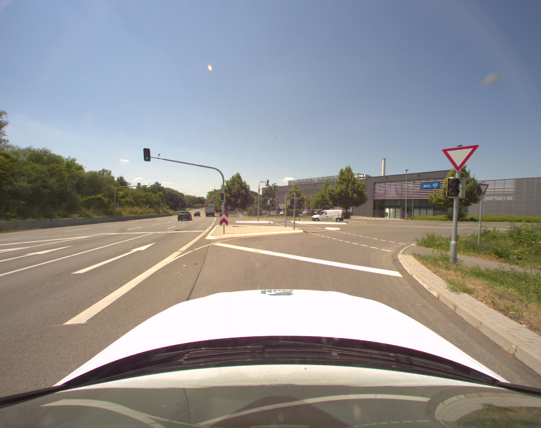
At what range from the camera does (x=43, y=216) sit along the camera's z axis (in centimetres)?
2178

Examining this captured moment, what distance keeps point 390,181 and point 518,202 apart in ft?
76.8

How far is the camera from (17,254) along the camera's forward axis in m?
7.43

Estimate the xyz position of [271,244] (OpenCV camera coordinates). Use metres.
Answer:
(-0.13, 1.50, 9.74)

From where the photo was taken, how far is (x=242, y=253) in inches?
296

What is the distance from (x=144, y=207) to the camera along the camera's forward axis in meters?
54.1

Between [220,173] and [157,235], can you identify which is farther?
[220,173]

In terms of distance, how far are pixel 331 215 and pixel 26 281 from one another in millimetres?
29023

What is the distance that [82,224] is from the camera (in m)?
25.8

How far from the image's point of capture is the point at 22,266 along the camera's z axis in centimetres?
593

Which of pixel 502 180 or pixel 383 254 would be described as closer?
pixel 383 254

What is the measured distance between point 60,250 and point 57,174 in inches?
1037

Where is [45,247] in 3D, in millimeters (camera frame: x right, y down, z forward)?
(-10200, 1511, 9029)

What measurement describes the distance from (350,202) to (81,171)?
52105 millimetres

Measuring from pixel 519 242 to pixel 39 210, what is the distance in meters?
39.6

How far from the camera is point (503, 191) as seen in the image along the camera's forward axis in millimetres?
40044

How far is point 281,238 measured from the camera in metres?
12.4

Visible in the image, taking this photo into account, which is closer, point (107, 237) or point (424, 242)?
point (424, 242)

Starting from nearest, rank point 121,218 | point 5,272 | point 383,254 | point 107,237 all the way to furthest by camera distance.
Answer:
point 5,272, point 383,254, point 107,237, point 121,218

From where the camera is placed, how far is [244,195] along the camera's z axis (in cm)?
5140

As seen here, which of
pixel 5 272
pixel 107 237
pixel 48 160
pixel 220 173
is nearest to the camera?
pixel 5 272

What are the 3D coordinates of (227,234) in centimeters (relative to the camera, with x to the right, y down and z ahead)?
(-284, 131, 1231)

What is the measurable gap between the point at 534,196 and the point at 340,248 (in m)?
53.2
